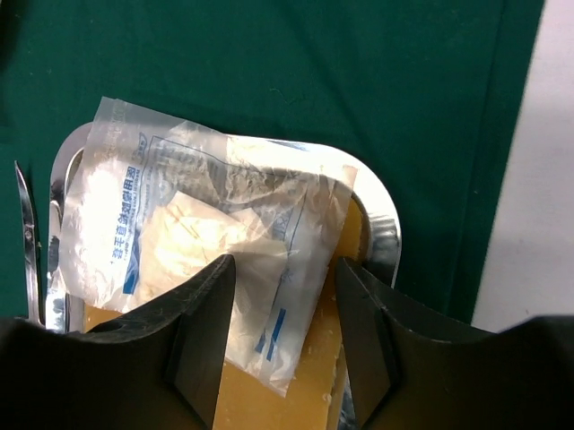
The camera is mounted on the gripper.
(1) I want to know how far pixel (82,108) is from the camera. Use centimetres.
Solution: 19.7 cm
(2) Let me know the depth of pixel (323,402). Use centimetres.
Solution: 16.4 cm
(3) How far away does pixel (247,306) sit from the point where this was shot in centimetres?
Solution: 15.0 cm
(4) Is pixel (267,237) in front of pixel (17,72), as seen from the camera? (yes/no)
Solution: yes
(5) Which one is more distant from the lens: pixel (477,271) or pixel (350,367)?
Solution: pixel (477,271)
